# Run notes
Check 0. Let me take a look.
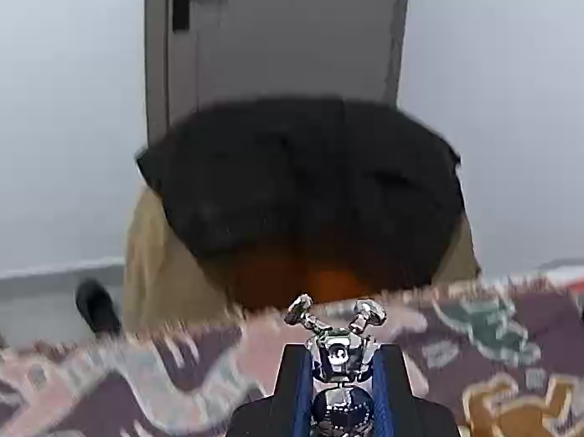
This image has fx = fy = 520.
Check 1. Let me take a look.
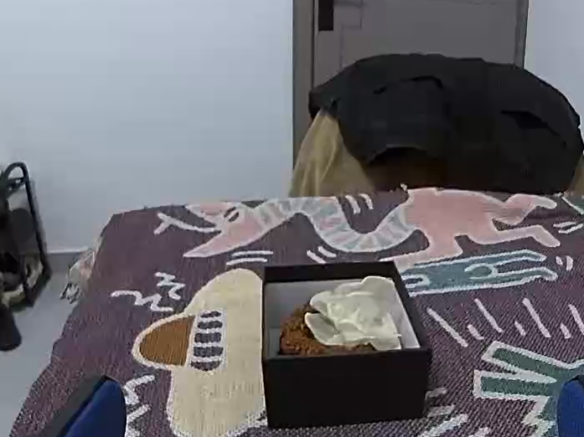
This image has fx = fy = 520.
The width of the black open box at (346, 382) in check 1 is 4.3 inches.
